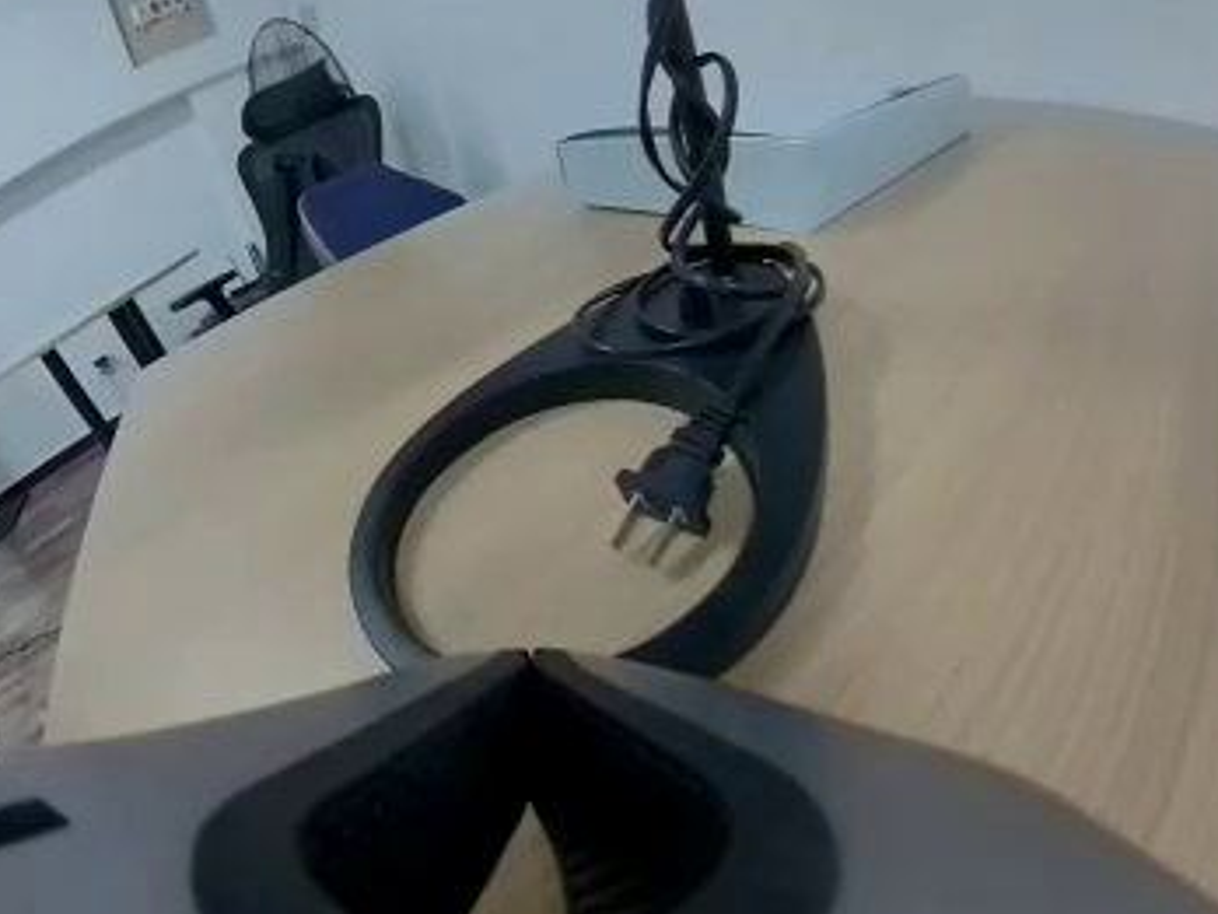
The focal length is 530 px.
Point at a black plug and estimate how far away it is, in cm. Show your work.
Position in the image: (666, 495)
Edge pixels: (617, 474), (713, 493)
Size in the image = √((713 − 617)² + (493 − 474)²) = 98 px
Physical size ≈ 2.8 cm
Depth = focal length × physical size ÷ size in the image = 530 × 2.8 ÷ 98 = 15.1 cm
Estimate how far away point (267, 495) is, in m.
0.231
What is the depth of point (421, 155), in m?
2.029
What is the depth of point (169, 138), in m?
2.149
